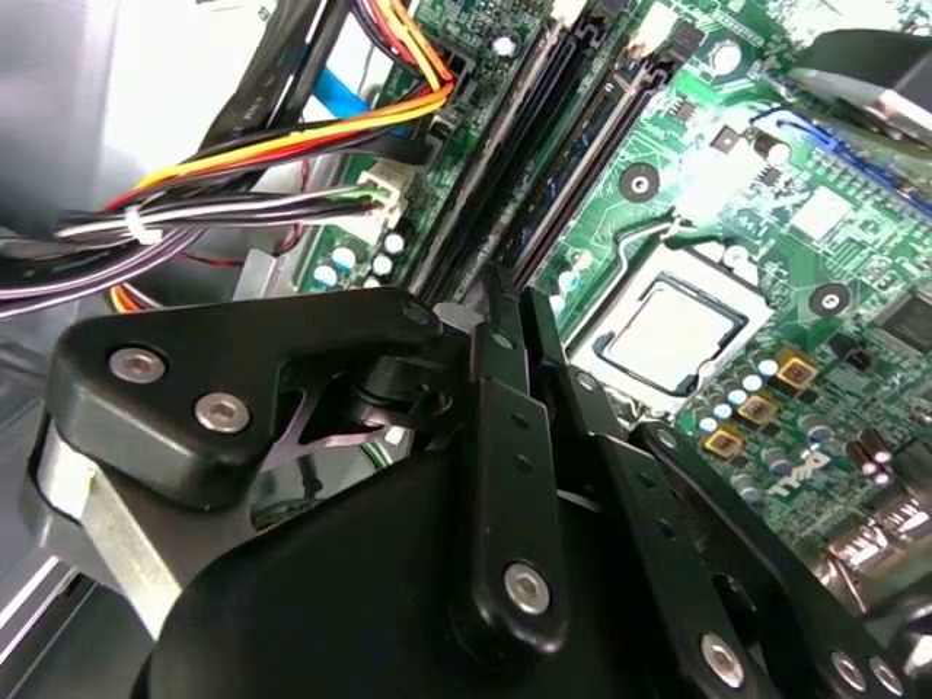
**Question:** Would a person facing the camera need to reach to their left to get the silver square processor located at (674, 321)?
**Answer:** yes

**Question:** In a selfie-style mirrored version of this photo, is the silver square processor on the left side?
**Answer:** yes

